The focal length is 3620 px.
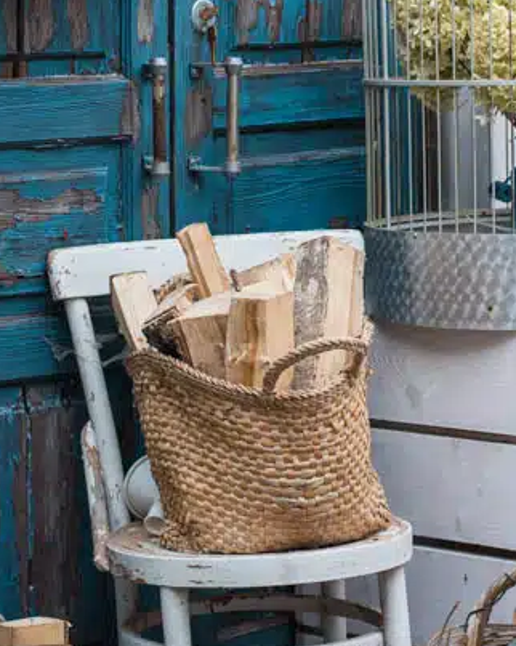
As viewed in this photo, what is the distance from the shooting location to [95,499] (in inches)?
253

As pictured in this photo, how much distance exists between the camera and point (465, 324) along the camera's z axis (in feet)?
21.9

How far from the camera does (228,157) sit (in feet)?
22.8

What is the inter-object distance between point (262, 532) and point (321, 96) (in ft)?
5.72

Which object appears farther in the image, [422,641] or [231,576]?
[422,641]

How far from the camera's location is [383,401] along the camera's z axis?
7.05 meters

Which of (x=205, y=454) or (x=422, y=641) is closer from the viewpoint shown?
(x=205, y=454)

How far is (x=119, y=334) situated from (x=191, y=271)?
1.18ft

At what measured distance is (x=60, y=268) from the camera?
6457mm

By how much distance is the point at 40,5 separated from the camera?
21.3 feet

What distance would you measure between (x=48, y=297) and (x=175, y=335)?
69 cm

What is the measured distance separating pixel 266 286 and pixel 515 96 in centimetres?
104

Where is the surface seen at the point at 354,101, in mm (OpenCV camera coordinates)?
(202, -461, 7524)

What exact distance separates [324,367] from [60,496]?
2.63ft

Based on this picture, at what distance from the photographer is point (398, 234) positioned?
6922 millimetres

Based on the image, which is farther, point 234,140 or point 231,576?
point 234,140

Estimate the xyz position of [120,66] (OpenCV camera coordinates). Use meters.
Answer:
(-0.26, -0.48, 6.74)

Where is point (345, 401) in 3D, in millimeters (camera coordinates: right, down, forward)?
(143, 129, 5934)

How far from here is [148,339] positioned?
19.8 feet

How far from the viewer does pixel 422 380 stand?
6.92 metres

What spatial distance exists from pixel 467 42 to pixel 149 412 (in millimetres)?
1312
